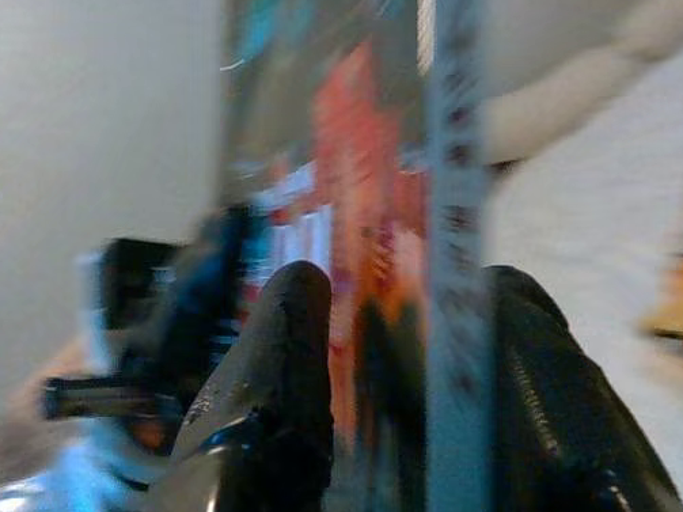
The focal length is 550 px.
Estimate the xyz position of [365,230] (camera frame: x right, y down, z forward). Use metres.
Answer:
(0.005, -0.005, 0.107)

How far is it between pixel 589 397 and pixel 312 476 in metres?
0.033

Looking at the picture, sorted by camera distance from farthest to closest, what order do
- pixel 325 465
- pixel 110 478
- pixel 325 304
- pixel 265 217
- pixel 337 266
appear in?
pixel 110 478 → pixel 265 217 → pixel 337 266 → pixel 325 304 → pixel 325 465

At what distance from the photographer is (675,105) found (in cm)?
78.7

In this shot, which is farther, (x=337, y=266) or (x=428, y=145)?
(x=337, y=266)

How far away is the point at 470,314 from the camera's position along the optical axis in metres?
0.070

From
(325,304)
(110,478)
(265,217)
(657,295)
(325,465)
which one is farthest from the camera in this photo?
(657,295)

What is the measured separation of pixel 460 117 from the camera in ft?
0.217

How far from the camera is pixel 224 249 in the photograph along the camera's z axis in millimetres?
188

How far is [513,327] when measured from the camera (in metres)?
0.072

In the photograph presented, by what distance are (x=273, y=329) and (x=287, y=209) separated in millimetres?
92

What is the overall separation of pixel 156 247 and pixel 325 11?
16.4cm

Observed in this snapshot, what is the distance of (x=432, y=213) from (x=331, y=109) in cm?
7.1

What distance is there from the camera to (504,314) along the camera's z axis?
0.074 metres

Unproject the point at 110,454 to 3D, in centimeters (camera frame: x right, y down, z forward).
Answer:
(-9.2, 7.9, 21.9)

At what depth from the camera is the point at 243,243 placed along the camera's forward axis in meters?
0.189

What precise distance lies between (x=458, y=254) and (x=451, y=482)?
29mm

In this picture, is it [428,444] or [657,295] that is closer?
[428,444]

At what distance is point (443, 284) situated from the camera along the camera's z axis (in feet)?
0.227

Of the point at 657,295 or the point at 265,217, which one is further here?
the point at 657,295

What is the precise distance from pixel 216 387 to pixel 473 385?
32mm

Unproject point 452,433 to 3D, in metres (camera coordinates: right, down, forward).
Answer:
(0.014, 0.023, 0.070)

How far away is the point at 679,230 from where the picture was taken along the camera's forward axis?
0.506 metres
